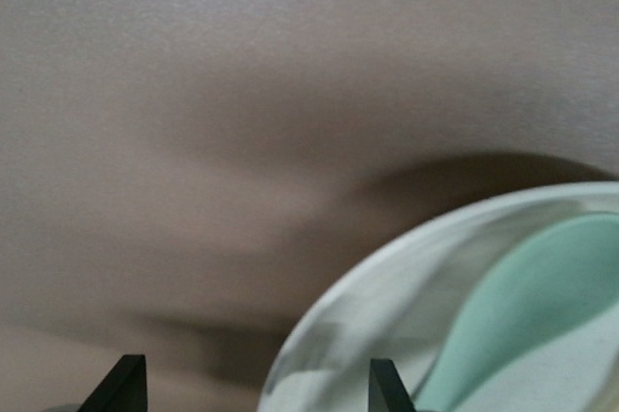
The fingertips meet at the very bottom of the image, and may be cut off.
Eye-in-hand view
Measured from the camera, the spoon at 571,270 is 142mm away.
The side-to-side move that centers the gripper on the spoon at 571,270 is 97mm right.
